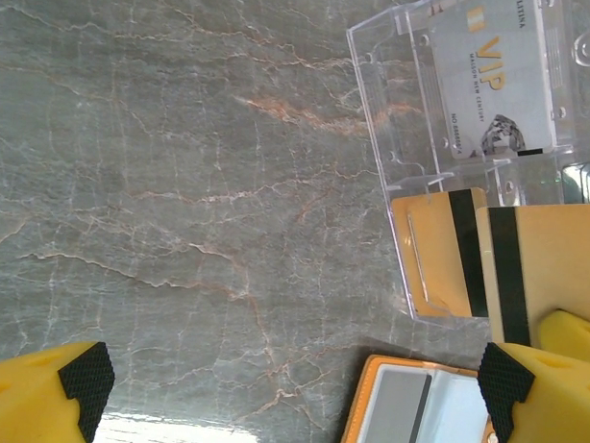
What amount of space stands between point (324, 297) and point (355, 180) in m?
0.075

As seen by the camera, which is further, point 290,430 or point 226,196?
point 290,430

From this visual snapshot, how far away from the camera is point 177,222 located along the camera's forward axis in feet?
0.605

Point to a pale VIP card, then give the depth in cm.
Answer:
[492,76], 21.0 cm

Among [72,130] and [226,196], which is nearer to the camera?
[72,130]

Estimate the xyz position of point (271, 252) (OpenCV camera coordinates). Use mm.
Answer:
(-13, 17, 211)

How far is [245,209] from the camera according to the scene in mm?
201

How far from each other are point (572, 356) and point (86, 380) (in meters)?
0.187

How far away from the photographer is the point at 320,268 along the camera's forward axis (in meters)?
0.227

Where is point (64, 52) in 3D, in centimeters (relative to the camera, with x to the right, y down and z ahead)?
(-9.7, -7.1, 15.6)

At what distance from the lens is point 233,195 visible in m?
0.197

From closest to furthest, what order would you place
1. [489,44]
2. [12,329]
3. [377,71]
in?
[12,329] → [489,44] → [377,71]

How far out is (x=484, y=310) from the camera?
0.216 m

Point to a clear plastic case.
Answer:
[468, 134]

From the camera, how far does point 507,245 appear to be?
18.5cm

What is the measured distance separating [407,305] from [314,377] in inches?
3.30

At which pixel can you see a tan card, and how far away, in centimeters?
(449, 254), 22.6 centimeters

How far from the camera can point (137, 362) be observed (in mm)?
180

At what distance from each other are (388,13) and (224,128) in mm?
136

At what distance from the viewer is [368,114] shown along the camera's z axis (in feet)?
0.776
